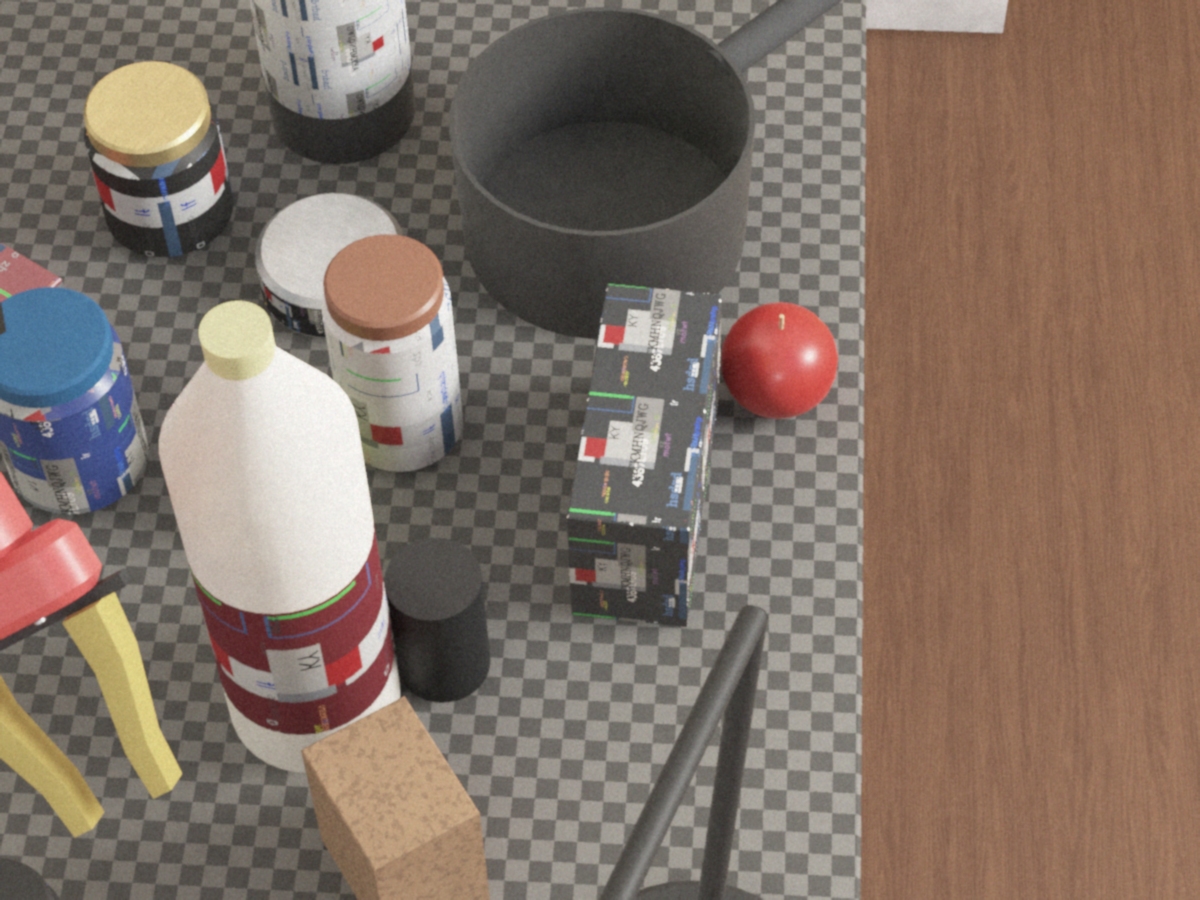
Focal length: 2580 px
Input: What distance separates the box at pixel <395, 811> from the camera (m)? Reply in plain English.
Output: I'd say 1.19 meters.
Input: which of the jar at pixel <67, 403> and the pot at pixel <608, 157> does the camera see from farther away
Reply in plain English.
Output: Looks like the pot.
Input: Is distance camera to the spot at <371, 724> smaller than 0.5 meters? Answer yes or no.
Output: No.
Input: How far does the camera sit from the spot at <1059, 53> (m)? Reply in plain English.
Output: Somewhere near 2.70 meters.
Input: Need depth of the spot at <889, 799> from the camera. Give it in m. Reply in plain English.
Output: It's 2.20 meters away.
Input: Depth reading at the spot at <362, 865> (m)? Reply in plain English.
Output: Its depth is about 1.20 meters.
Input: What's the camera depth reading for the spot at <64, 346> (m)? Reply in plain English.
Output: Somewhere near 1.32 meters.
